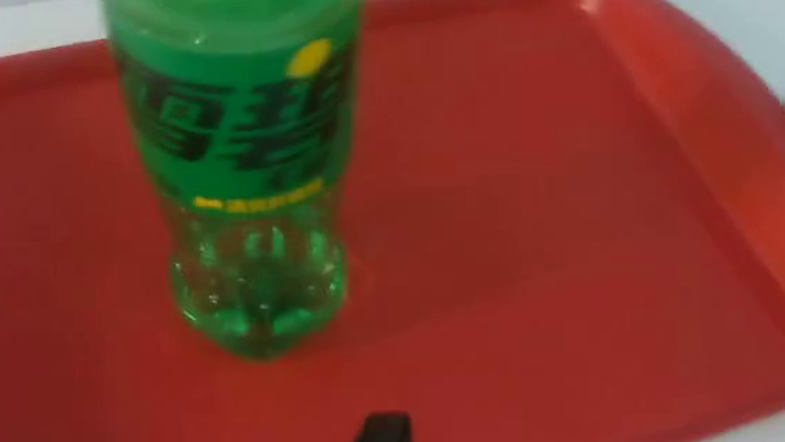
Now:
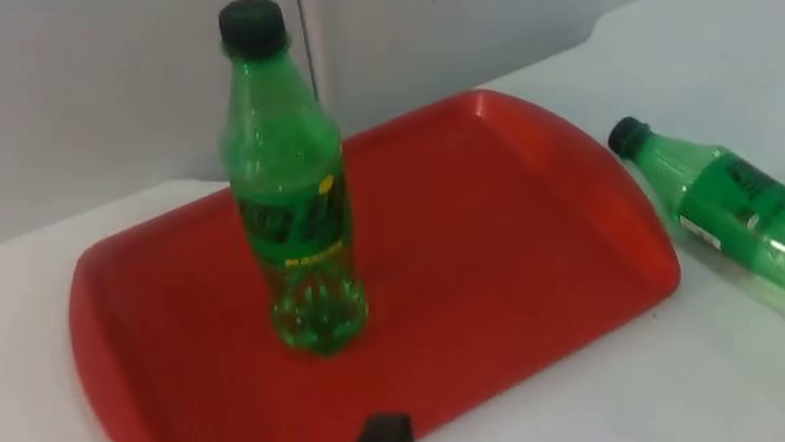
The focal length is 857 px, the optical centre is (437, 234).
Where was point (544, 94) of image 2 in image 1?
[684, 1]
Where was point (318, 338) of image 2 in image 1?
[249, 329]
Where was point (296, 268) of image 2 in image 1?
[217, 215]
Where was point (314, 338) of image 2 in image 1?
[241, 328]
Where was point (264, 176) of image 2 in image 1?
[167, 0]
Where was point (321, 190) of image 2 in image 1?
[297, 68]
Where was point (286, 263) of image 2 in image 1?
[197, 201]
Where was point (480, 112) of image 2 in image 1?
[587, 5]
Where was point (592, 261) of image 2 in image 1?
[727, 289]
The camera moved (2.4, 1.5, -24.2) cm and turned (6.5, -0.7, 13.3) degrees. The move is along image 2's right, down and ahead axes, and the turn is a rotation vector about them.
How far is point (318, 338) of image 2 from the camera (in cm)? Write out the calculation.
Same point in image 1: (249, 329)
Lens distortion: small
Without the rotation = (249, 329) rotated by (-6.5, 0.7, -13.3) degrees = (295, 469)
Shift in y = 469 - 338 = 131 px
Pixels from centre = 469 - 234 = 235 px
Depth = (focal length · move down - pixels from centre · move ahead) / shift = (857 · 1.5 - 235 · (-24.2)) / 131 = (1285.5 - (-5687)) / 131 = 6972.5 / 131 = 53.2 cm
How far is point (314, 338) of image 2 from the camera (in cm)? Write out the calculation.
Same point in image 1: (241, 328)
Lens distortion: small
Without the rotation = (241, 328) rotated by (-6.5, 0.7, -13.3) degrees = (286, 469)
Shift in y = 469 - 338 = 131 px
Pixels from centre = 469 - 234 = 235 px
Depth = (focal length · move down - pixels from centre · move ahead) / shift = (857 · 1.5 - 235 · (-24.2)) / 131 = (1285.5 - (-5687)) / 131 = 6972.5 / 131 = 53.2 cm
